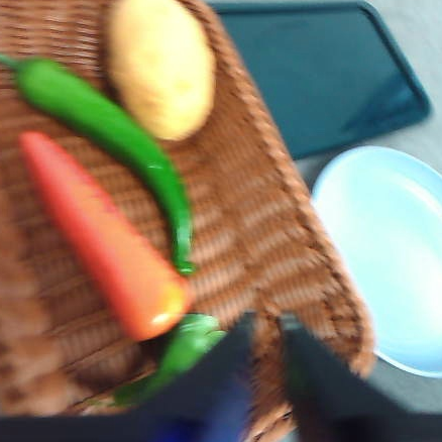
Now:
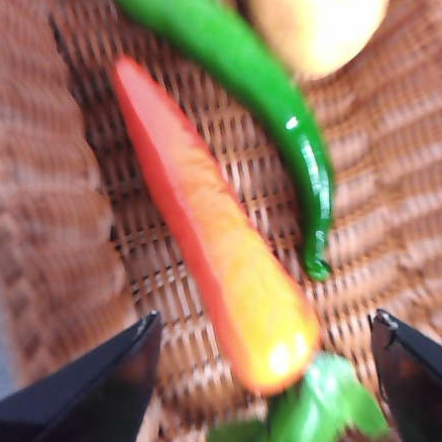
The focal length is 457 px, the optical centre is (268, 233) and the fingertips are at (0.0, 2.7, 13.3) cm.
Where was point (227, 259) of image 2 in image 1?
[120, 253]
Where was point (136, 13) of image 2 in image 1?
[37, 102]
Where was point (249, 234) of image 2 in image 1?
[135, 237]
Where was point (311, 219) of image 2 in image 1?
[178, 233]
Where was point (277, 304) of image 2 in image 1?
[159, 278]
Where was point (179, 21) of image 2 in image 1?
[69, 106]
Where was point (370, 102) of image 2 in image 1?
[210, 158]
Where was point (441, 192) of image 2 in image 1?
[262, 208]
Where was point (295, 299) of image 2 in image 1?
[172, 274]
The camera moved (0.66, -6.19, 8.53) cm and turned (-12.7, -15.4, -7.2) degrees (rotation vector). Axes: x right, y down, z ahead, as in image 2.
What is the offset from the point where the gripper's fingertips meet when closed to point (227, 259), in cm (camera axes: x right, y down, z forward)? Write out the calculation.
In image 1: (120, 253)
Lens distortion: small
Corrected for the turn = (120, 253) rotated by (12.7, 15.4, 7.2) degrees = (251, 141)
Parallax in y = 141 - 259 = -118 px
Pixels from centre = 141 - 233 = -92 px
Depth = (focal length * move down - pixels from centre * move ahead) / parallax = (457 * (-6.19) - (-92) * 8.53) / (-118) = (-2828.83 - (-784.76)) / (-118) = -2044.07 / (-118) = 17.3 cm
Right of the camera = (x - centre x) * depth / focal length = (227 - 268) * 17.3 / 457 = -1.6 cm
Down from the camera = (y - centre y) * depth / focal length = (259 - 233) * 17.3 / 457 = 1.0 cm
From the fingertips = (right, down, depth) - fingertips = (-1.6, 1.0, 17.3) - (0.0, 2.7, 13.3) = (-1.6, -1.7, 4.0) cm
Between the fingers? no
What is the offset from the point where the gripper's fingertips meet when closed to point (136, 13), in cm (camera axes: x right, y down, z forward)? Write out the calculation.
In image 1: (37, 102)
Lens distortion: small
Corrected for the turn = (37, 102) rotated by (12.7, 15.4, 7.2) degrees = (186, -21)
Parallax in x = 186 - 136 = 50 px
Pixels from centre = 186 - 268 = -82 px
Depth = (focal length * move right - pixels from centre * move ahead) / parallax = (457 * 0.66 - (-82) * 8.53) / 50 = (301.62 - (-699.46)) / 50 = 1001.08 / 50 = 20.0 cm
Right of the camera = (x - centre x) * depth / focal length = (136 - 268) * 20.0 / 457 = -5.8 cm
Down from the camera = (y - centre y) * depth / focal length = (13 - 233) * 20.0 / 457 = -9.6 cm
From the fingertips = (right, down, depth) - fingertips = (-5.8, -9.6, 20.0) - (0.0, 2.7, 13.3) = (-5.8, -12.3, 6.7) cm
Between the fingers? no
